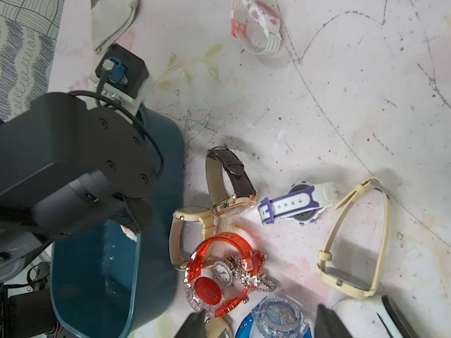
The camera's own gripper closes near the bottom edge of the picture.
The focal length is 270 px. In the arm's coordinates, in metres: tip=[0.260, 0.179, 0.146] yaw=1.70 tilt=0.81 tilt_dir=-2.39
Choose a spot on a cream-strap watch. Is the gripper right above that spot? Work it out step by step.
Cream-strap watch: pixel (351, 285)
Going straight down, the gripper lands at: (340, 277)
Gap right in the picture ≈ 0.007 m
Gap up in the picture ≈ -0.004 m
Picture right, in the arm's axes = (cos(yaw), sin(yaw)) = (cos(1.70), sin(1.70)) = (-0.129, 0.992)
Picture up, in the arm's axes = (-sin(yaw), cos(yaw)) = (-0.992, -0.129)
Move = gap right * picture right + gap up * picture up = 0.007 * (-0.129, 0.992) + (-0.004) * (-0.992, -0.129) = (0.003, 0.007) m
Goal = tip + move = (0.260, 0.179) + (0.003, 0.007) = (0.263, 0.186) m
Length of the move = sqrt(0.003^2 + 0.007^2) = 0.008 m
Lined up (within 0.02 m)? 0.008 < 0.02, so yes
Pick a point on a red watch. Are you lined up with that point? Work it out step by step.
Red watch: pixel (201, 288)
Going straight down, the gripper lands at: (340, 277)
Gap right in the picture ≈ -0.132 m
Gap up in the picture ≈ -0.025 m
Picture right, in the arm's axes = (cos(yaw), sin(yaw)) = (cos(1.70), sin(1.70)) = (-0.129, 0.992)
Picture up, in the arm's axes = (-sin(yaw), cos(yaw)) = (-0.992, -0.129)
Move = gap right * picture right + gap up * picture up = -0.132 * (-0.129, 0.992) + (-0.025) * (-0.992, -0.129) = (0.042, -0.128) m
Goal = tip + move = (0.260, 0.179) + (0.042, -0.128) = (0.302, 0.051) m
Length of the move = sqrt(0.042^2 + (-0.128)^2) = 0.135 m
Lined up (within 0.02 m)? 0.135 >= 0.02, so no
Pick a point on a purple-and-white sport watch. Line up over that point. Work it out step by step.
Purple-and-white sport watch: pixel (308, 198)
Going straight down, the gripper lands at: (340, 277)
Gap right in the picture ≈ -0.020 m
Gap up in the picture ≈ 0.049 m
Picture right, in the arm's axes = (cos(yaw), sin(yaw)) = (cos(1.70), sin(1.70)) = (-0.129, 0.992)
Picture up, in the arm's axes = (-sin(yaw), cos(yaw)) = (-0.992, -0.129)
Move = gap right * picture right + gap up * picture up = -0.020 * (-0.129, 0.992) + 0.049 * (-0.992, -0.129) = (-0.046, -0.026) m
Goal = tip + move = (0.260, 0.179) + (-0.046, -0.026) = (0.214, 0.153) m
Length of the move = sqrt((-0.046)^2 + (-0.026)^2) = 0.053 m
Already lined up (within 0.02 m)? 0.053 >= 0.02, so no
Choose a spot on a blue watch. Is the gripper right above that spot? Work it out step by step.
Blue watch: pixel (281, 322)
Going straight down, the gripper lands at: (340, 277)
Gap right in the picture ≈ -0.047 m
Gap up in the picture ≈ -0.036 m
Picture right, in the arm's axes = (cos(yaw), sin(yaw)) = (cos(1.70), sin(1.70)) = (-0.129, 0.992)
Picture up, in the arm's axes = (-sin(yaw), cos(yaw)) = (-0.992, -0.129)
Move = gap right * picture right + gap up * picture up = -0.047 * (-0.129, 0.992) + (-0.036) * (-0.992, -0.129) = (0.042, -0.042) m
Goal = tip + move = (0.260, 0.179) + (0.042, -0.042) = (0.302, 0.137) m
Length of the move = sqrt(0.042^2 + (-0.042)^2) = 0.059 m
Lined up (within 0.02 m)? 0.059 >= 0.02, so no
